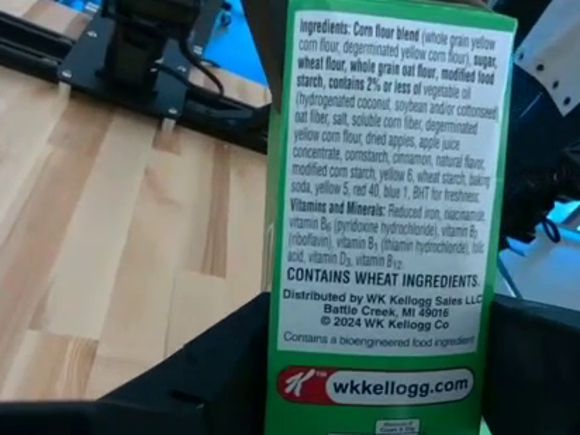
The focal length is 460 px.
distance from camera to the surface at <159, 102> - 53.2 cm
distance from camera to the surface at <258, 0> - 12.3 cm
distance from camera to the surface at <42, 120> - 46.0 cm
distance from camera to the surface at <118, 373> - 31.3 cm
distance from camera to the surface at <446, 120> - 7.9 cm
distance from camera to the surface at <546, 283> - 267.8 cm
